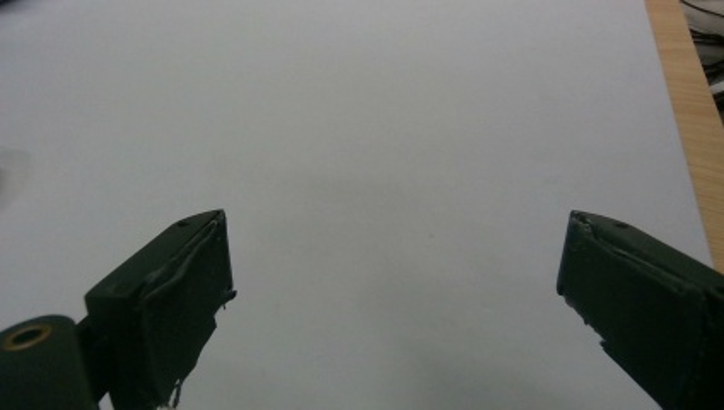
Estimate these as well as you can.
Question: Depth estimate for the point at (393, 323), please.
Answer: 15.0 cm.

Question: Please report the distance between the lens and the point at (566, 117).
Answer: 21.4 cm.

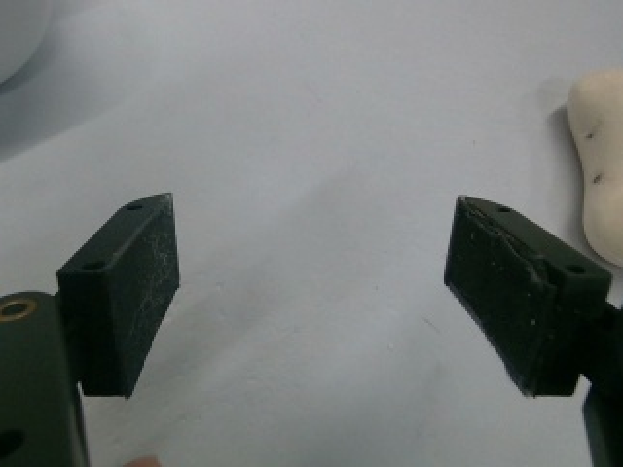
Question: Depth estimate for the point at (300, 72), please.
Answer: 18.7 cm.

Question: Please report the distance between the lens and the point at (191, 141).
Answer: 16.2 cm.

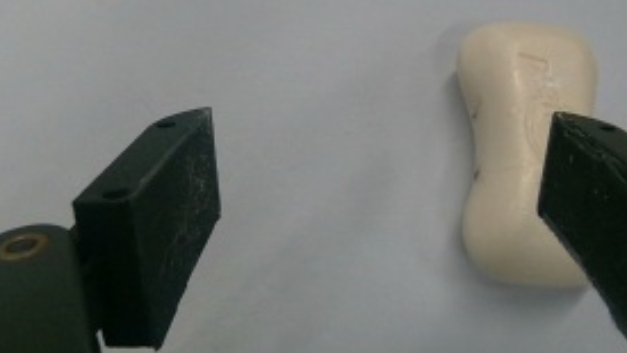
Question: Depth estimate for the point at (265, 315), please.
Answer: 16.7 cm.

Question: Please report the distance between the lens and the point at (30, 46).
Answer: 19.0 cm.

